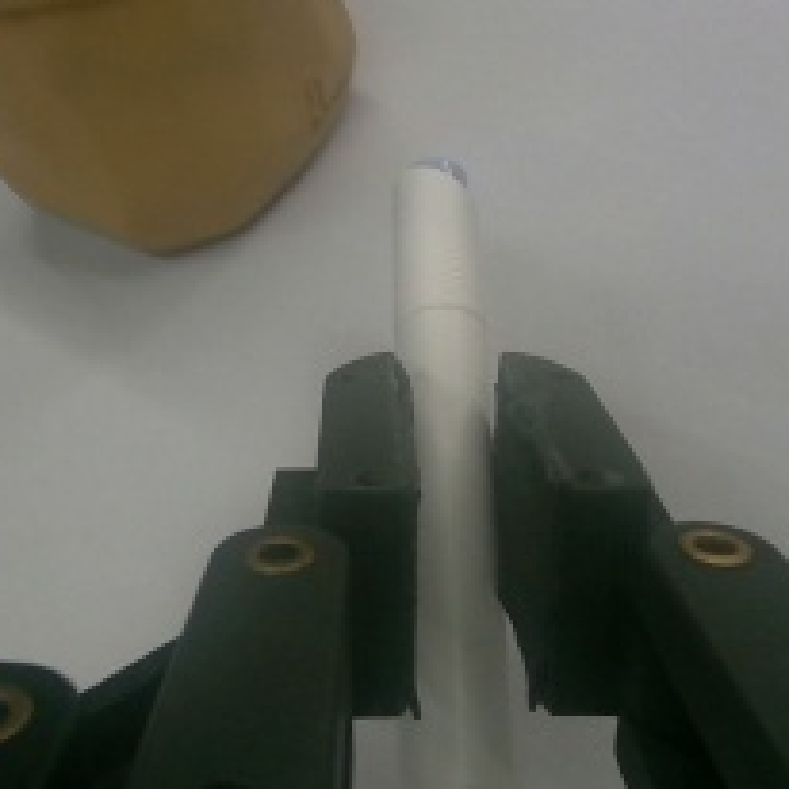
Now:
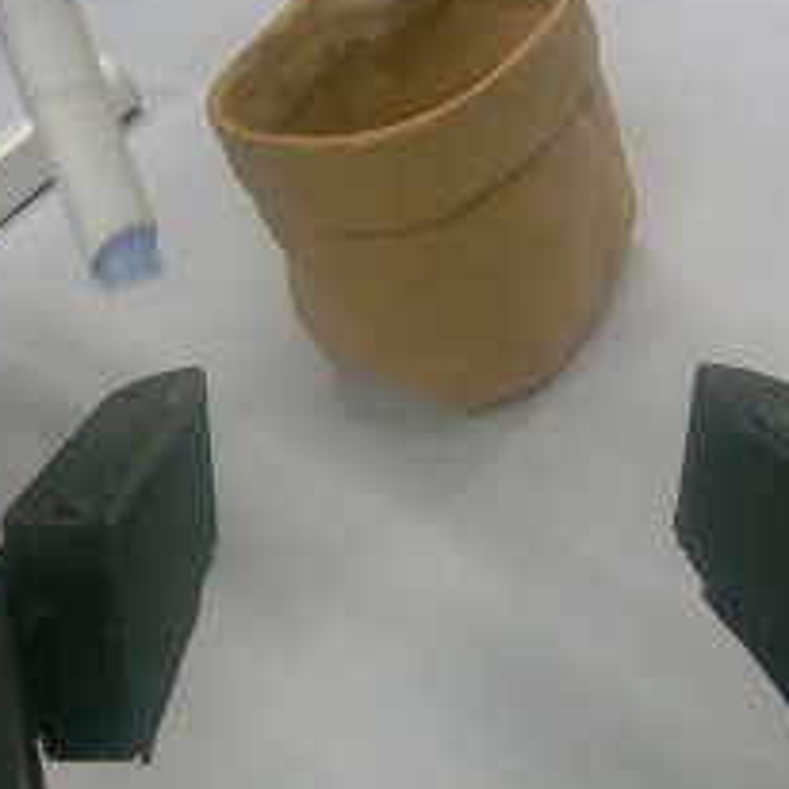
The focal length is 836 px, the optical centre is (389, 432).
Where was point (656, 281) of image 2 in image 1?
[378, 132]
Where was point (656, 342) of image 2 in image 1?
[367, 191]
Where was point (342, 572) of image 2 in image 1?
[6, 418]
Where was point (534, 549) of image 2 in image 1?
[210, 392]
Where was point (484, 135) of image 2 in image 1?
out of view
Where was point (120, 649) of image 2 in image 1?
on the gripper
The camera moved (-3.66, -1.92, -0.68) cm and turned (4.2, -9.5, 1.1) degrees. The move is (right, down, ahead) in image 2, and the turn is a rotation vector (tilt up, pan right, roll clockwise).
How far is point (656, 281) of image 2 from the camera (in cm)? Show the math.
In image 1: (378, 132)
Lens distortion: small
Without the rotation = (378, 132) rotated by (-4.2, 9.5, -1.1) degrees = (511, 196)
Parallax in x = 511 - 656 = -145 px
Pixels from centre = 511 - 389 = 122 px
Depth = (focal length · move right - pixels from centre · move ahead) / parallax = (836 · (-3.66) - 122 · (-0.68)) / (-145) = (-3059.76 - (-82.96)) / (-145) = -2976.8 / (-145) = 20.5 cm
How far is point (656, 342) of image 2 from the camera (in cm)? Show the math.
In image 1: (367, 191)
Lens distortion: small
Without the rotation = (367, 191) rotated by (-4.2, 9.5, -1.1) degrees = (502, 254)
Parallax in x = 502 - 656 = -154 px
Pixels from centre = 502 - 389 = 113 px
Depth = (focal length · move right - pixels from centre · move ahead) / parallax = (836 · (-3.66) - 113 · (-0.68)) / (-154) = (-3059.76 - (-76.84)) / (-154) = -2982.92 / (-154) = 19.4 cm
